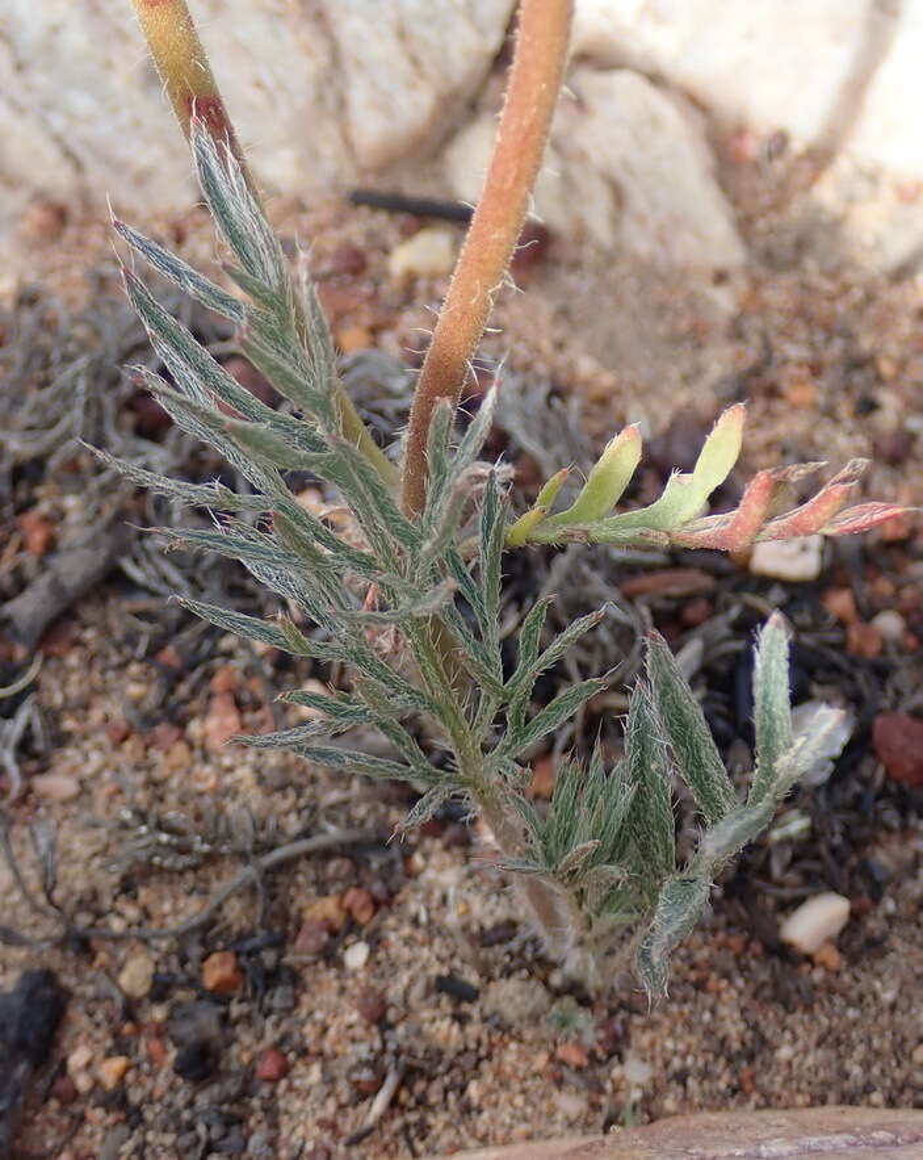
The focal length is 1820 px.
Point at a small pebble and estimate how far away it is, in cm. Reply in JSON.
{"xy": [815, 922], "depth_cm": 22.9}
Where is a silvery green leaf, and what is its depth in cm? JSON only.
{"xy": [771, 706], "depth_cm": 17.8}
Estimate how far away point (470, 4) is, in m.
0.298
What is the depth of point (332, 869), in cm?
23.8
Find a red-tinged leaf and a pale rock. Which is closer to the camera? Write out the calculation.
Red-tinged leaf: pixel (745, 513), depth ≈ 15.6 cm
Pale rock: pixel (619, 171), depth ≈ 30.4 cm
Compare the depths: 15.6 < 30.4
Answer: red-tinged leaf
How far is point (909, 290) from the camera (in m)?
0.305
